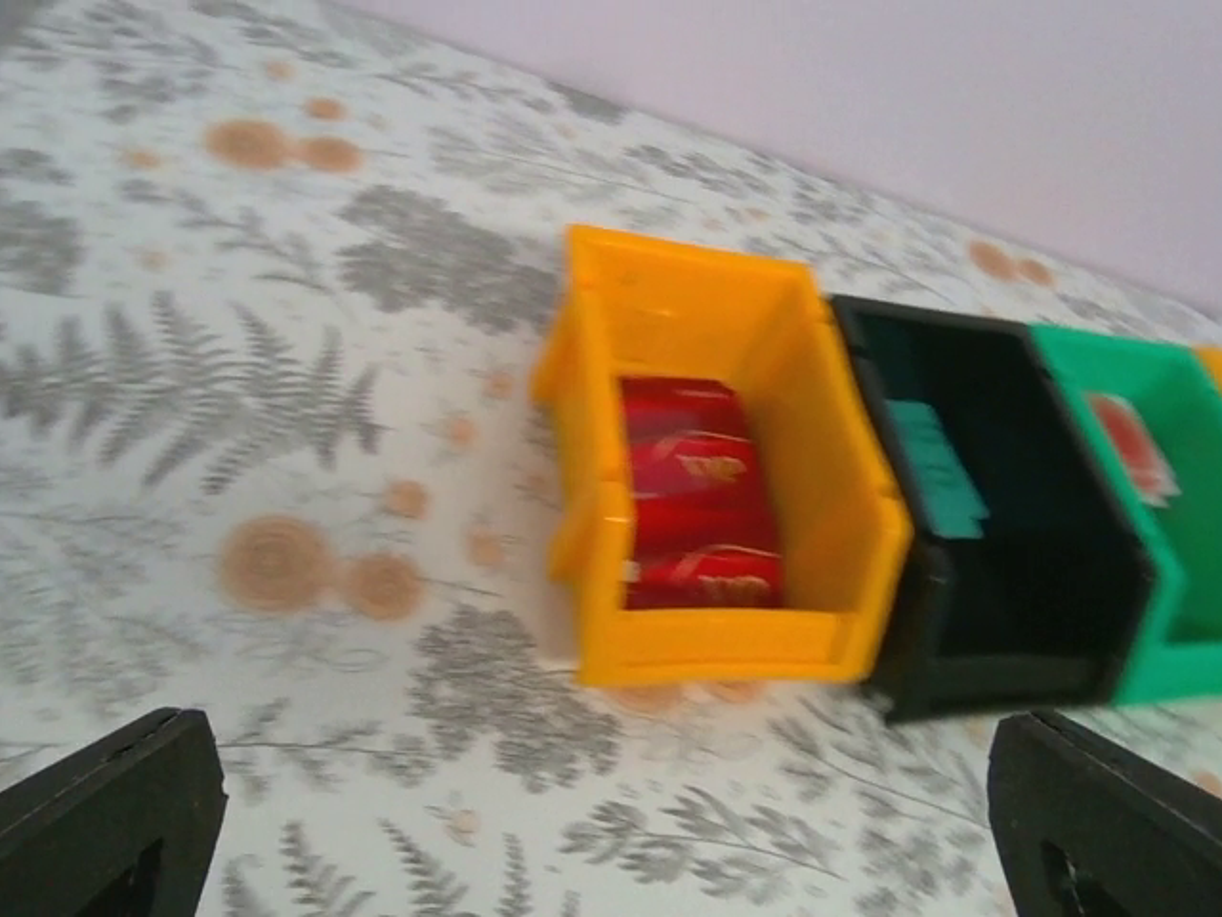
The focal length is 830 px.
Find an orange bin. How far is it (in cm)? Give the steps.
Pixel: (674, 310)
Edge pixels: (718, 252), (725, 678)
Span in the image = √((725 - 718)² + (678 - 252)²) = 426 px
Actual span ≈ 18.2 cm
Distance from the camera = focal length × actual span / span in the image = 830 × 18.2 / 426 = 35.5 cm
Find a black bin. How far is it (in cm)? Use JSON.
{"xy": [1030, 574], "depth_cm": 39.1}
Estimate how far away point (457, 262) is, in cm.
42.3
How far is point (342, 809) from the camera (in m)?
0.270
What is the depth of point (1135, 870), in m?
0.070
